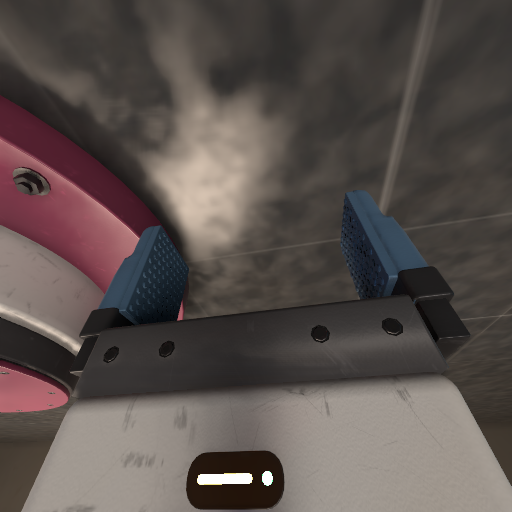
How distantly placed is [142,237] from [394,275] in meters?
0.11

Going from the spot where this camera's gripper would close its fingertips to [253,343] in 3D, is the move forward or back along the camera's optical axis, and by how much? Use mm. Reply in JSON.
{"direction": "back", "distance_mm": 69}

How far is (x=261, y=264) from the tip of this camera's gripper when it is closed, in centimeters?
22.4

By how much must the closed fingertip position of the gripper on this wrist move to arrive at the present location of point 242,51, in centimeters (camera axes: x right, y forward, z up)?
(-1.0, 4.3, 14.3)

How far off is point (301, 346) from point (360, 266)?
58 millimetres

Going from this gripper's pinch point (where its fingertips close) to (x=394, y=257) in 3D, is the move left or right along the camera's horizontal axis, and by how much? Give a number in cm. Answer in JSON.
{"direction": "right", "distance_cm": 4.8}

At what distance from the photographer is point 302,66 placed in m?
0.18

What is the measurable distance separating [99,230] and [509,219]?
49.1 cm

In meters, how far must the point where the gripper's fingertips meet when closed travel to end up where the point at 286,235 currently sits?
0.18

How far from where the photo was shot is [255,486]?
1.68 inches

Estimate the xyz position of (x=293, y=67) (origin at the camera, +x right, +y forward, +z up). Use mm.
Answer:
(29, 181, 148)

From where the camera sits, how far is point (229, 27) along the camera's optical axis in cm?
16.4

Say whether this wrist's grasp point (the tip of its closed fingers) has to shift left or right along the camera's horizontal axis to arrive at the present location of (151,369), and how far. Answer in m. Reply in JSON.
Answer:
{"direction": "left", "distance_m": 0.028}

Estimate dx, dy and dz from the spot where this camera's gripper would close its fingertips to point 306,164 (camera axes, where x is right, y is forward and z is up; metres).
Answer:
(0.053, 0.108, 0.083)

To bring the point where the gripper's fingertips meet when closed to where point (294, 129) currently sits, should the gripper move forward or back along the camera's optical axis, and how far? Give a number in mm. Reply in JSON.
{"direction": "forward", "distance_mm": 83}

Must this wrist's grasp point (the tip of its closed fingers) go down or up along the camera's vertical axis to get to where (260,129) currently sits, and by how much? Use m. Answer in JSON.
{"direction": "up", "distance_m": 0.106}

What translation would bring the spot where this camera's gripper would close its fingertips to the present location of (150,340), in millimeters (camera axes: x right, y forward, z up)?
(-31, -62, -37)

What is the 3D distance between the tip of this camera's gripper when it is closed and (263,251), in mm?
202

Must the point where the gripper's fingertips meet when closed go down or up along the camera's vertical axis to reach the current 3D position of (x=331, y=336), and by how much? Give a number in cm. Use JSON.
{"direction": "down", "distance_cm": 3.2}

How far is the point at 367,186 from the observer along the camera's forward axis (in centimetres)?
25.8
